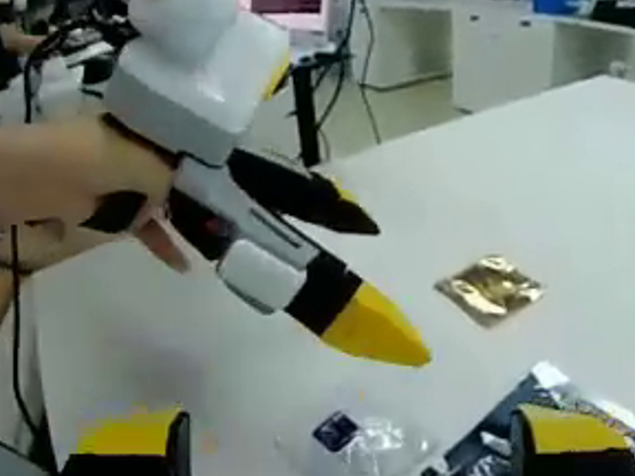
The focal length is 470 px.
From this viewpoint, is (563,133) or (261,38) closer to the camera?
(261,38)

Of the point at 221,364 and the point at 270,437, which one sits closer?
the point at 270,437

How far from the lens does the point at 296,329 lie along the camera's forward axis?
1.072ft

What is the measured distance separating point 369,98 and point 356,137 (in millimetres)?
907

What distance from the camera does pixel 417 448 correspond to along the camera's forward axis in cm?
23.0

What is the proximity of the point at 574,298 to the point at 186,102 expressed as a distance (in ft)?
0.968

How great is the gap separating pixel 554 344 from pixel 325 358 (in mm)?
153

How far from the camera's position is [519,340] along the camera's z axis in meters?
0.284

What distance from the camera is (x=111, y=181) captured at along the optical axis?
0.613 feet

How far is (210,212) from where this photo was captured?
0.179 m

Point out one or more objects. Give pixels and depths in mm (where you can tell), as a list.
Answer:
- clear packet [364, 455]
- gold sachet [492, 289]: 333 mm

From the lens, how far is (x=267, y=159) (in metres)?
0.250

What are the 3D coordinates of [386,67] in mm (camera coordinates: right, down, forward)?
(542, -1359, 3513)

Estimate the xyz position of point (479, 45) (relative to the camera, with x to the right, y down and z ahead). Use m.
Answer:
(0.979, -1.174, 2.552)

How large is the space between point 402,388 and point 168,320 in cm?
18.7

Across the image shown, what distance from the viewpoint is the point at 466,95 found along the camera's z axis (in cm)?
281.5

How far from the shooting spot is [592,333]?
0.901 feet

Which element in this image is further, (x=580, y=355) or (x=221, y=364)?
(x=221, y=364)
